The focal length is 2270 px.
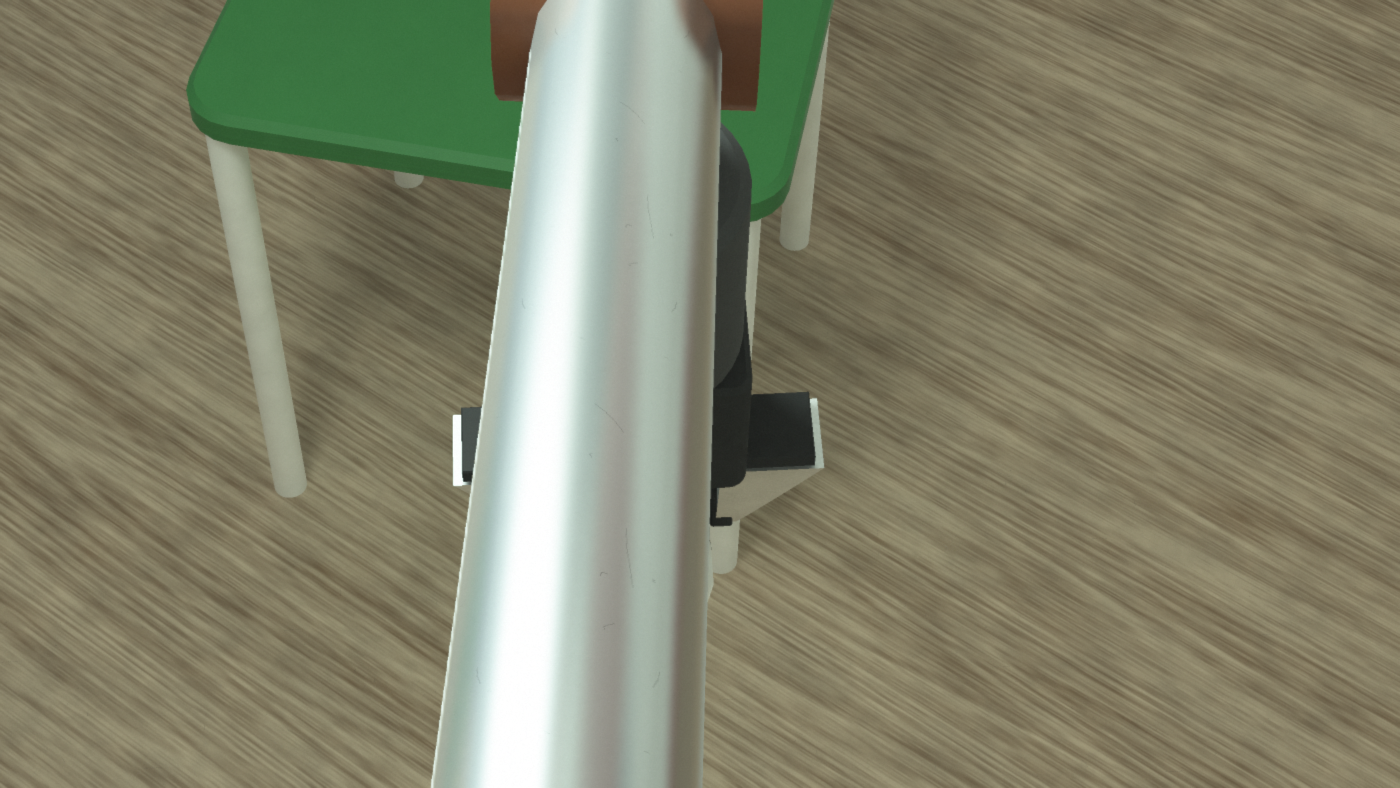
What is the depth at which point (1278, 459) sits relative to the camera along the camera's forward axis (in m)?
2.022

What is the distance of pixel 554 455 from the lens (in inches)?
14.23

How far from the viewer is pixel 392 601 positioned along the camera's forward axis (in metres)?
1.901

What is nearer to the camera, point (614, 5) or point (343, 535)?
point (614, 5)

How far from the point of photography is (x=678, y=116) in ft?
1.424

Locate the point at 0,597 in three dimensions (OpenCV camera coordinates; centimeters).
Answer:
(-58.2, 16.9, 189.2)

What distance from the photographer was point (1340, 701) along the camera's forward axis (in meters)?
1.865

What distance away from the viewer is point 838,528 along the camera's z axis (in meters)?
1.961

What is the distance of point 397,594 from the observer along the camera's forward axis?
190.5cm

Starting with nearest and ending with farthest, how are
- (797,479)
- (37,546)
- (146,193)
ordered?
(797,479) < (37,546) < (146,193)

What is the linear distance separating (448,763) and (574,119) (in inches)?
5.77

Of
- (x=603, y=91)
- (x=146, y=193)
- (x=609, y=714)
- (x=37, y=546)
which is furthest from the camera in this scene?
(x=146, y=193)

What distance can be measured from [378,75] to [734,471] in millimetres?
1051

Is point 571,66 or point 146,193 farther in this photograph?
point 146,193

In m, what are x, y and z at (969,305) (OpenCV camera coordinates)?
(0.252, -0.083, 2.126)

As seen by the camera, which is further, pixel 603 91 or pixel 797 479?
pixel 797 479

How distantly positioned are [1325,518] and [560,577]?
1737 millimetres

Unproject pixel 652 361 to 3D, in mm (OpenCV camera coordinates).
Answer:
(-8, -5, 382)

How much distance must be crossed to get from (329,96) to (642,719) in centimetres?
134.4

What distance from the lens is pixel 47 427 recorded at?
78.97 inches

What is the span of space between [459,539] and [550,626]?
1620 mm

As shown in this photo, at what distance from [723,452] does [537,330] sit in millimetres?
250

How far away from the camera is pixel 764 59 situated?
5.437 feet
